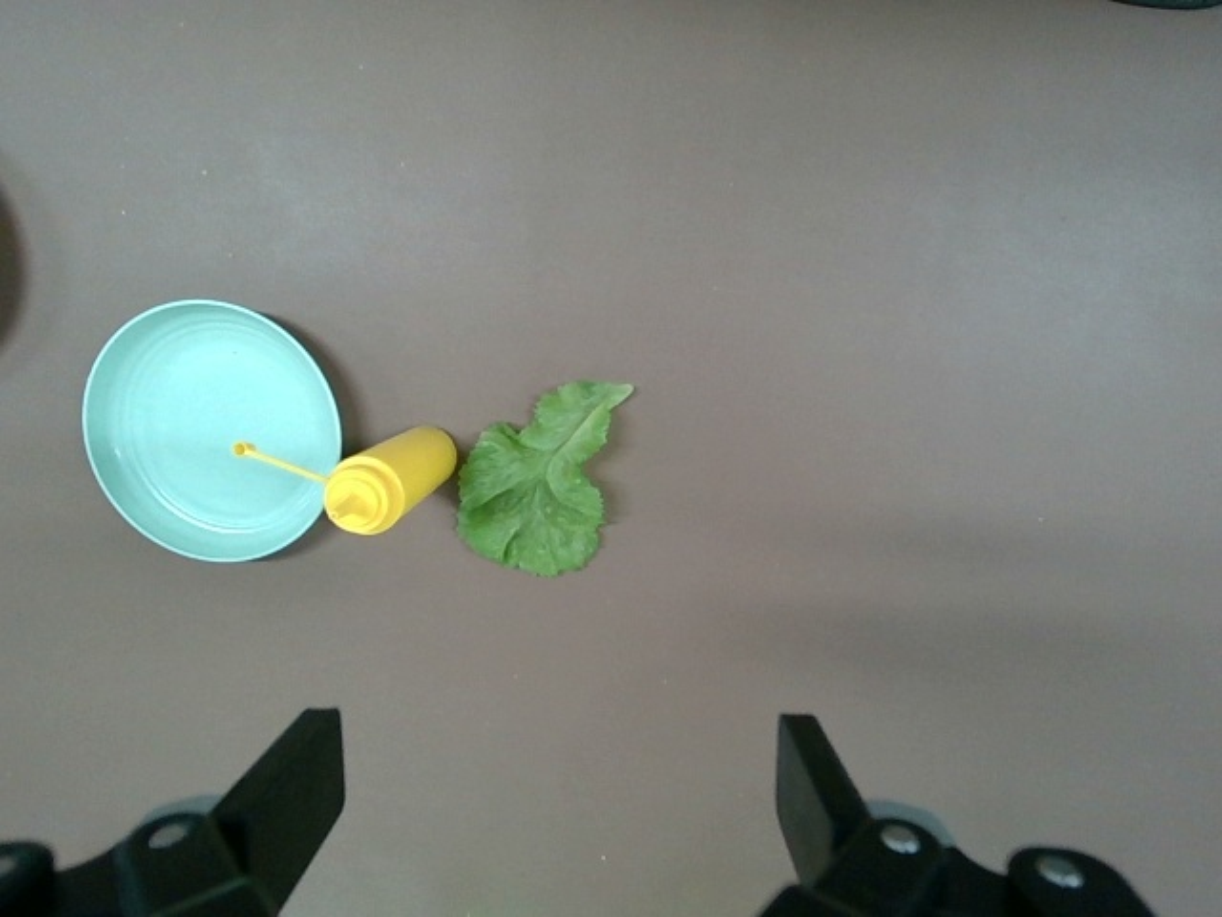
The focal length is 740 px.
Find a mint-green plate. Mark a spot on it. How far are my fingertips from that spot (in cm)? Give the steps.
Where the fingertips would meet: at (567, 730), depth ~ 16.4 cm
Mint-green plate: at (201, 377), depth ~ 56.1 cm
Ahead = object depth - fingertip depth = 56.1 - 16.4 = 39.7 cm
Right of the fingertips ~ -30.6 cm
Down from the fingertips ~ -12.4 cm
Straight-line distance = sqrt(ahead**2 + right**2 + down**2) = sqrt(39.7**2 + (-30.6)**2 + (-12.4)**2) = 51.6 cm
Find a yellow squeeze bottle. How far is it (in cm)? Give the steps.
Location: (379, 482)
Edge pixels: (366, 449), (414, 506)
Size in the image = sqrt((414 - 366)**2 + (506 - 449)**2) = 75 px
Physical size ~ 4.5 cm
Depth = focal length * physical size / size in the image = 740 * 4.5 / 75 = 44.4 cm
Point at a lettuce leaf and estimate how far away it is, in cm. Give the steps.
Location: (531, 516)
Edge pixels: (516, 566), (555, 389)
Size in the image = sqrt((555 - 516)**2 + (566 - 389)**2) = 181 px
Physical size ~ 14.1 cm
Depth = focal length * physical size / size in the image = 740 * 14.1 / 181 = 57.6 cm
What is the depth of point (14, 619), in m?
0.610
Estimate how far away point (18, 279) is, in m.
0.560
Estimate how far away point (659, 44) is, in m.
0.510
